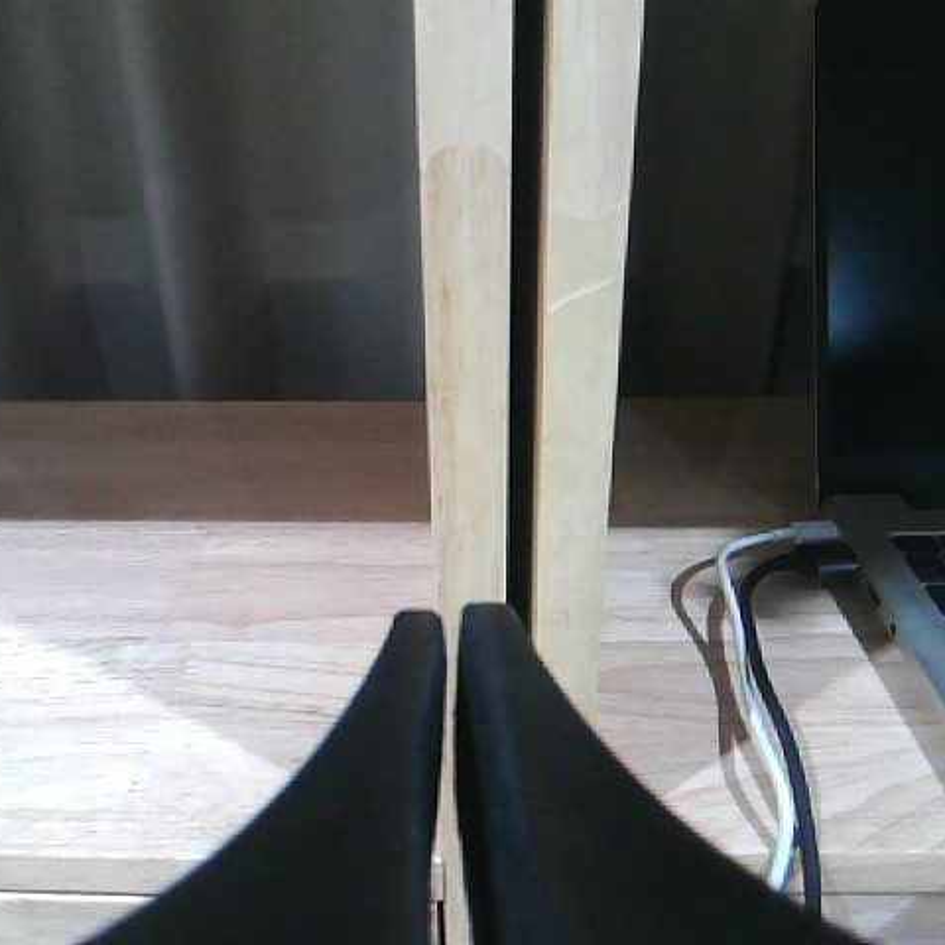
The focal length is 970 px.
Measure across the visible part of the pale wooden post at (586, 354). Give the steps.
True span ≈ 1.7 cm
Edges: (541, 352), (618, 356)
Apparent span = √((618 - 541)² + (356 - 352)²) = 77 px
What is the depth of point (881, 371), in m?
0.418
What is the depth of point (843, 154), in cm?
41.1
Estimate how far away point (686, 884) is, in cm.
6.5
